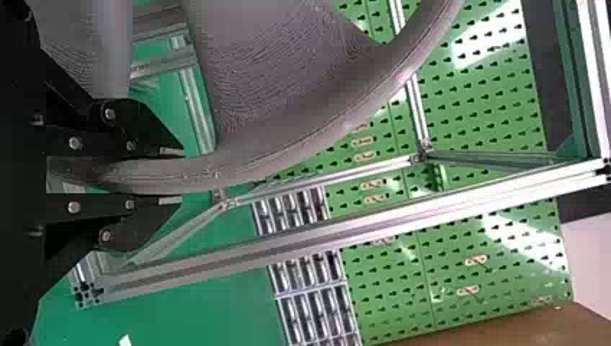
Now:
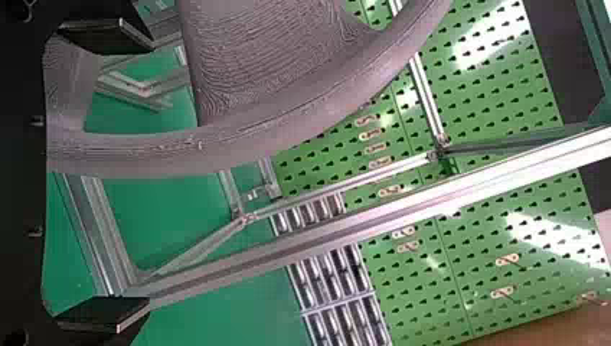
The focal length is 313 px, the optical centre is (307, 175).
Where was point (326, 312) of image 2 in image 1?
[298, 297]
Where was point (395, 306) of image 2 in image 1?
[365, 295]
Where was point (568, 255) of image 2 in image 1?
[532, 261]
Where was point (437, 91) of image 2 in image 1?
[429, 91]
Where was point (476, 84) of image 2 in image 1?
[467, 88]
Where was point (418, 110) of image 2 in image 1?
[407, 108]
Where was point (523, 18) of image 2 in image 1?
[521, 26]
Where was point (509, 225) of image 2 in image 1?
[482, 228]
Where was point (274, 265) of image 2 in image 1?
[245, 267]
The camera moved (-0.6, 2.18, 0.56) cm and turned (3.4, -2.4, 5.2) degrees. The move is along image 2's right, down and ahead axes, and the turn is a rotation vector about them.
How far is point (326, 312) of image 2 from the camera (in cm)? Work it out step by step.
Same point in image 1: (298, 297)
Lens distortion: small
Corrected for the turn = (298, 297) rotated by (-3.4, 2.4, -5.2) degrees = (323, 319)
Disparity in y = 319 − 312 = 7 px, too small to triangulate
Estimated depth ≈ 91.3 cm
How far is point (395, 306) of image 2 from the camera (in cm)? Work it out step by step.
Same point in image 1: (365, 295)
Lens distortion: small
Corrected for the turn = (365, 295) rotated by (-3.4, 2.4, -5.2) degrees = (392, 311)
Disparity in y = 311 − 306 = 5 px, too small to triangulate
Estimated depth ≈ 106.6 cm
